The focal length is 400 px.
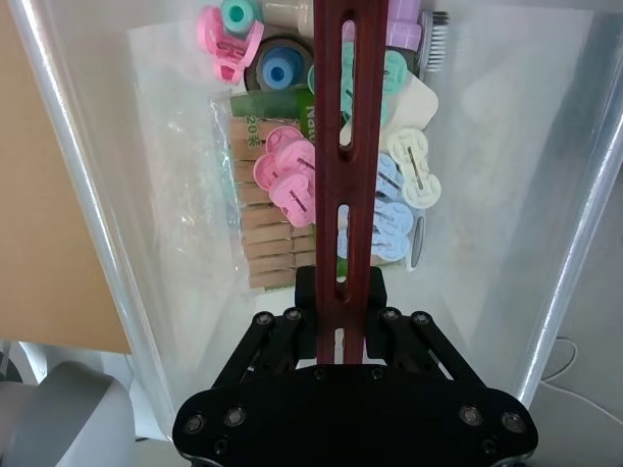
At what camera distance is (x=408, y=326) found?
0.149 metres

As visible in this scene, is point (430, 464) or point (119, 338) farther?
point (119, 338)

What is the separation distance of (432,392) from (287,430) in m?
0.043

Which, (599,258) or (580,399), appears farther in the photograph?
(580,399)

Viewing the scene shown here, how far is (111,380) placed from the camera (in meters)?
0.570

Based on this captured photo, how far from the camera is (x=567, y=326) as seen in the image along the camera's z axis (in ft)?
3.409

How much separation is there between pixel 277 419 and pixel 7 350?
699 mm

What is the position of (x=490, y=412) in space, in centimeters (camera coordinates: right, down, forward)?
(4.9, 4.9, 10.8)

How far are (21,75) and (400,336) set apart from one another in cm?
37.6

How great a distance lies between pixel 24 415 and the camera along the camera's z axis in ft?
1.642

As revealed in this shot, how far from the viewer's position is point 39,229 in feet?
1.355

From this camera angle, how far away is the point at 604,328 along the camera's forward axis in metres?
1.029

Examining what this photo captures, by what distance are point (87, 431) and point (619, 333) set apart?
1.212 meters

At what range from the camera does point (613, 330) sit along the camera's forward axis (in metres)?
1.027

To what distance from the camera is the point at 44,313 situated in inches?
18.65

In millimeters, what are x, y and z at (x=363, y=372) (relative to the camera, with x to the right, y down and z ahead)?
(16, 43, 123)

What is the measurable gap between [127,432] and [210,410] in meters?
0.612

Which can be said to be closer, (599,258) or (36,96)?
(36,96)

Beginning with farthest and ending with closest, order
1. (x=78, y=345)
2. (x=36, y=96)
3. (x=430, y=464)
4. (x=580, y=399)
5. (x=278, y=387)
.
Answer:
1. (x=580, y=399)
2. (x=78, y=345)
3. (x=36, y=96)
4. (x=278, y=387)
5. (x=430, y=464)

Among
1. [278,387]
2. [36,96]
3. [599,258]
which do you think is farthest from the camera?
[599,258]

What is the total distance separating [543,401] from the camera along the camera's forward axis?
1183mm

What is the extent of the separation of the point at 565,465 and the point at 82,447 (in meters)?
1.497

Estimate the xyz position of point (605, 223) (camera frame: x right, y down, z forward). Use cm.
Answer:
(66.1, -2.2, 89.2)
